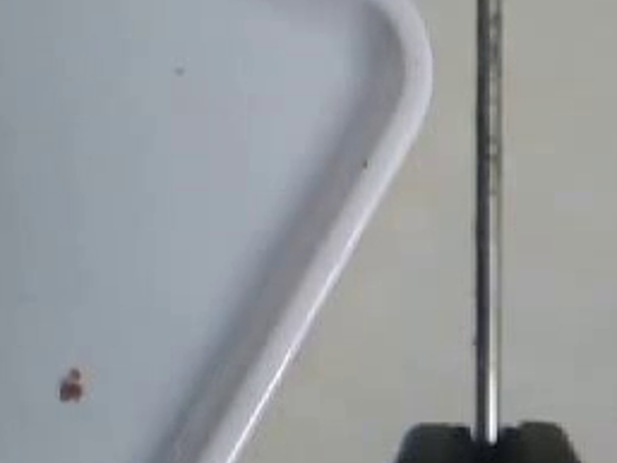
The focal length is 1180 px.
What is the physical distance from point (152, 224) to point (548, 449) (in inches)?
7.13

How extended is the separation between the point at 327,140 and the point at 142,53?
53 millimetres

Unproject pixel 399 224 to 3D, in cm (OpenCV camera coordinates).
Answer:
(2.0, -0.2, 26.1)

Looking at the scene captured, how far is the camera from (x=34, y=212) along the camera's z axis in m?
0.288

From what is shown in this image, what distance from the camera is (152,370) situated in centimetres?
26.9

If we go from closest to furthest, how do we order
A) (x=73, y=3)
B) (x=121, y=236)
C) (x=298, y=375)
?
1. (x=298, y=375)
2. (x=121, y=236)
3. (x=73, y=3)

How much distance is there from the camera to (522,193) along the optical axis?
0.254 m

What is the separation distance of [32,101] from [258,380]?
0.093 meters

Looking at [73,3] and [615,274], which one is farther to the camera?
[73,3]

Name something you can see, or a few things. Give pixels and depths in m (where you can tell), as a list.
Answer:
- small reddish crumb (70, 385): 0.274 m
- white tray (310, 15): 0.280 m
- metal skewer (486, 159)

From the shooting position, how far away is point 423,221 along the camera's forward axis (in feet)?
0.850

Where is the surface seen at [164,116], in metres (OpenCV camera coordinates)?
(-0.033, -0.027, 0.284)

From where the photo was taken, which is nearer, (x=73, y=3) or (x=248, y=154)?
(x=248, y=154)

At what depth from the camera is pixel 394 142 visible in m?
0.261

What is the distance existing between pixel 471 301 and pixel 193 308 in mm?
62

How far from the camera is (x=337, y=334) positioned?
10.18 inches

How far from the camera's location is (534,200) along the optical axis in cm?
25.3

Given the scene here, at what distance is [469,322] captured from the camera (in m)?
0.250
